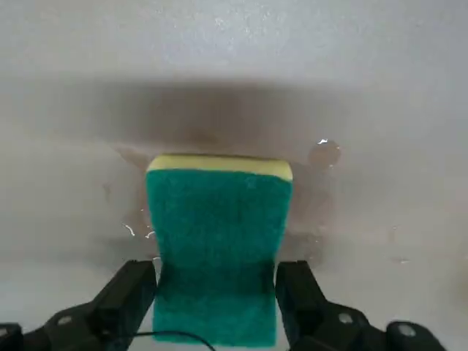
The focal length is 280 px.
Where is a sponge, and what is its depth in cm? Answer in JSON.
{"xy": [218, 208], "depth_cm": 12.5}
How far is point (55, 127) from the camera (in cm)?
14.3
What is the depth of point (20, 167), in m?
0.150
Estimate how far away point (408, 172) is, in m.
0.155
